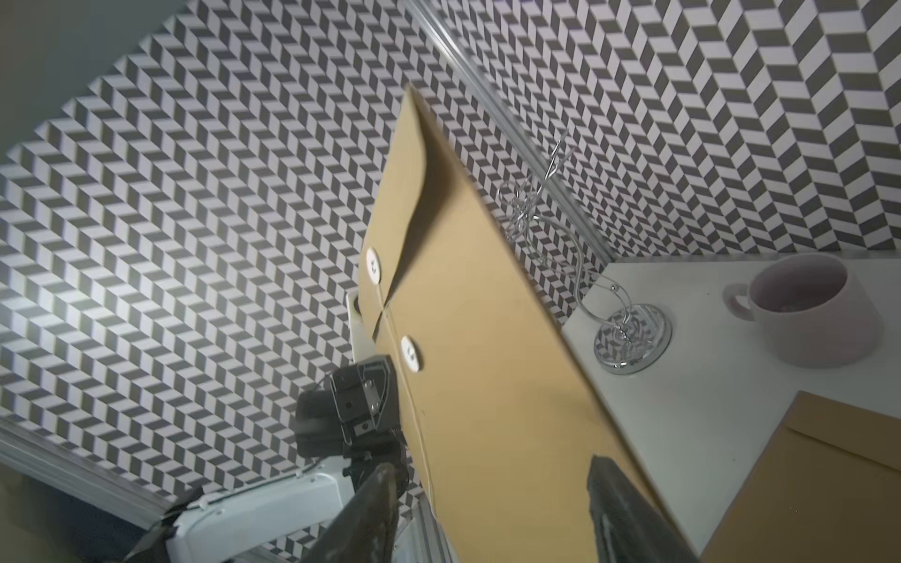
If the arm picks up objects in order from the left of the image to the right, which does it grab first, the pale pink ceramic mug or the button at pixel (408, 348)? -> the button
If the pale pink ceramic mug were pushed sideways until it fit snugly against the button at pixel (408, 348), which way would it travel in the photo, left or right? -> left
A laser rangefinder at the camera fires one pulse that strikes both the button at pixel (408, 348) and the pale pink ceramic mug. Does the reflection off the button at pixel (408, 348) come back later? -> no
